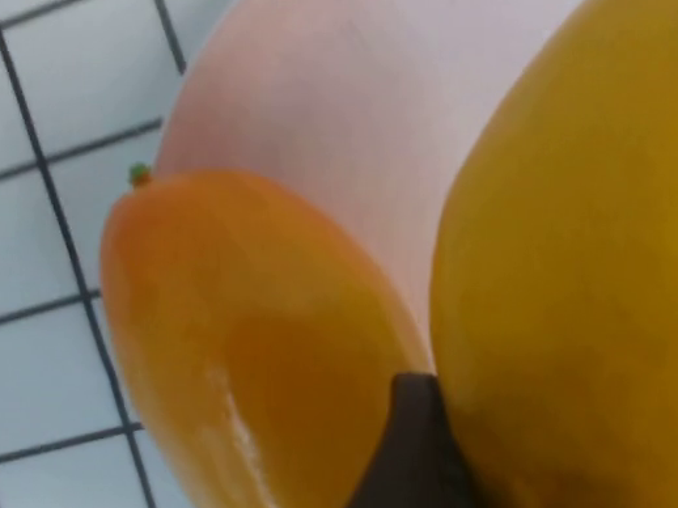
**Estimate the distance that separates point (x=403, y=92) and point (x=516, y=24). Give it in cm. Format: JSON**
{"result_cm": 3.3}

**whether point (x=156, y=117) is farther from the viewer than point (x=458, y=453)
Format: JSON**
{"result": true}

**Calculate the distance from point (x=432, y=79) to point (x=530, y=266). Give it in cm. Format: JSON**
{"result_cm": 14.1}

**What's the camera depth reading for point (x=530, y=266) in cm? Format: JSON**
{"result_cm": 7.8}

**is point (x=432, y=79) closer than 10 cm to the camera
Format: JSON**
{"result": false}

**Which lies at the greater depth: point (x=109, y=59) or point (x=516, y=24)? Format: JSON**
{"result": "point (x=109, y=59)"}

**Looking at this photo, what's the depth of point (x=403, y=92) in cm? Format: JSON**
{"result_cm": 21.3}

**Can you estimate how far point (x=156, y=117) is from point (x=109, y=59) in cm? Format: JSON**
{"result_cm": 2.2}

